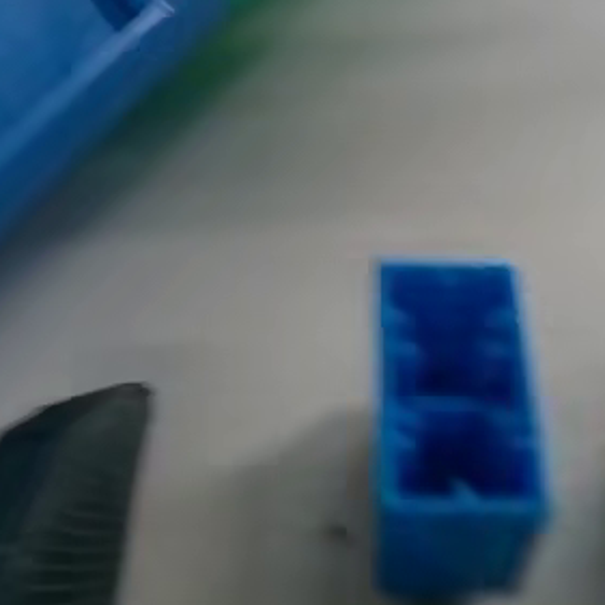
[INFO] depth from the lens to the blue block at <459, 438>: 0.089 m
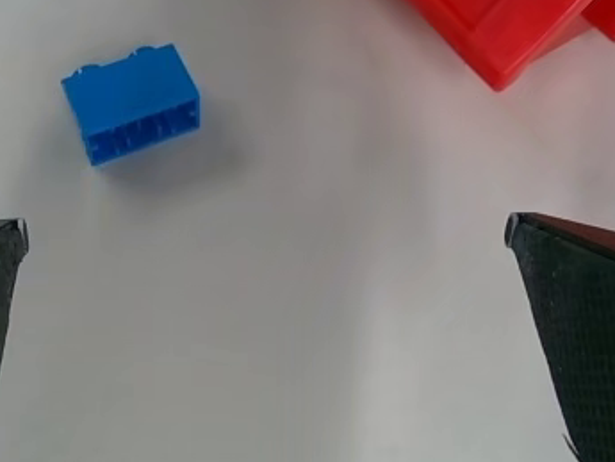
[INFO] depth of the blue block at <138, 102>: 0.188 m
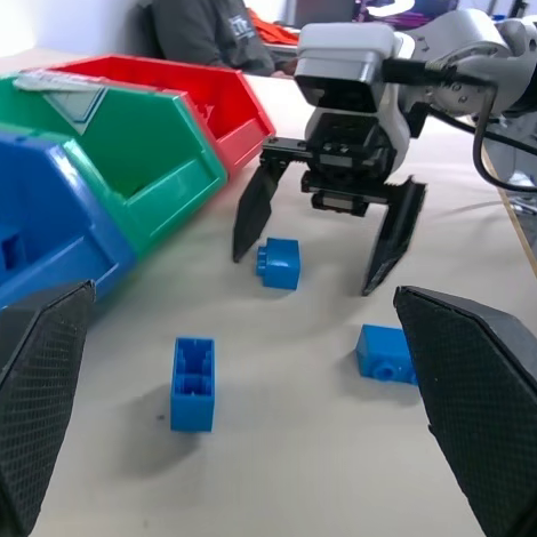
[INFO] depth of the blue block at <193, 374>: 0.183 m
